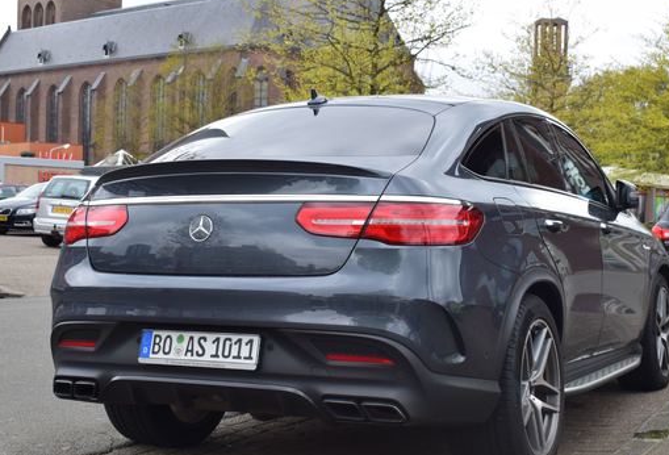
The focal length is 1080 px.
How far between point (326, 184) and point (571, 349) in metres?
1.74

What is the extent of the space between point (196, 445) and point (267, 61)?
2914cm

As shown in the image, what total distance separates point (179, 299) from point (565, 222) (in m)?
2.00

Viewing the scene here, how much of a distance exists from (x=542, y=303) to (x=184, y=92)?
6856 centimetres

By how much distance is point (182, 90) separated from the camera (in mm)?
71925

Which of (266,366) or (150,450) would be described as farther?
(150,450)

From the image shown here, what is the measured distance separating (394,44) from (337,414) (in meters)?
26.1

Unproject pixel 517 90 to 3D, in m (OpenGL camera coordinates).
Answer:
(7.17, 5.39, -42.36)

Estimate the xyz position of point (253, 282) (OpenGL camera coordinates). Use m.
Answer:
(-0.31, -0.21, -4.07)

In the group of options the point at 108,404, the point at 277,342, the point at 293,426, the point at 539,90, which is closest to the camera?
the point at 277,342

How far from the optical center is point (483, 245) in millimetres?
4186

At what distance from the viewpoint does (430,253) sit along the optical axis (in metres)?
3.96

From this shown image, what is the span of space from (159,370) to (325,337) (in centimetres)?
72

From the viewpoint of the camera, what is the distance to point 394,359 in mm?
3882

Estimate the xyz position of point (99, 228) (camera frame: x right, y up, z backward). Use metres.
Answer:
(-0.98, 0.00, -4.50)

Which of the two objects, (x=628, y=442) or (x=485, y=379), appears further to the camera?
(x=628, y=442)

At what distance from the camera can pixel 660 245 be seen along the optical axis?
7.01 metres

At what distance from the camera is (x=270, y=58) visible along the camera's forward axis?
33.5 metres

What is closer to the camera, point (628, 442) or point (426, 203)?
point (426, 203)

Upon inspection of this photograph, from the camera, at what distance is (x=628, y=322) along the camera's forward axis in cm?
613

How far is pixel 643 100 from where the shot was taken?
44435 millimetres

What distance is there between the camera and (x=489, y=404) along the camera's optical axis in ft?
13.7

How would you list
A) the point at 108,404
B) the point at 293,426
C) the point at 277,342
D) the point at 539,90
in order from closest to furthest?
the point at 277,342, the point at 108,404, the point at 293,426, the point at 539,90
